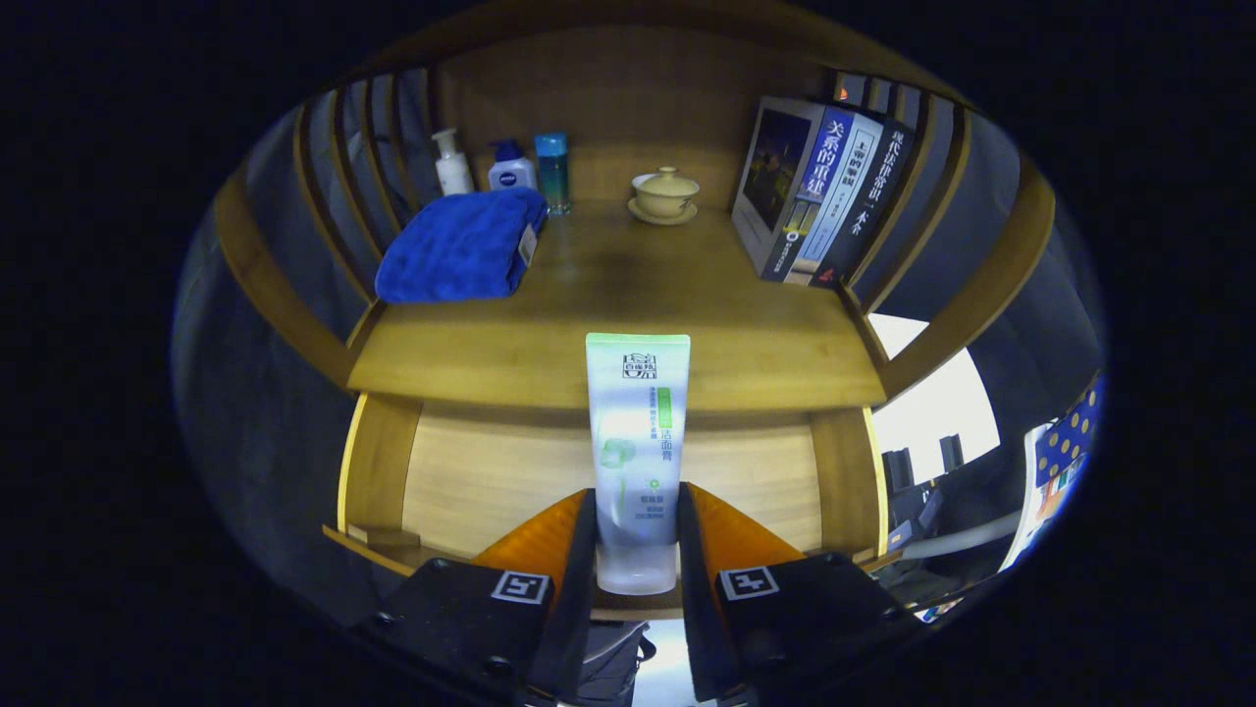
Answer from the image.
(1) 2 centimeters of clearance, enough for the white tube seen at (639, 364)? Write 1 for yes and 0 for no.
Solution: 0
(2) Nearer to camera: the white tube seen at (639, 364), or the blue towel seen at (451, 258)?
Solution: white tube
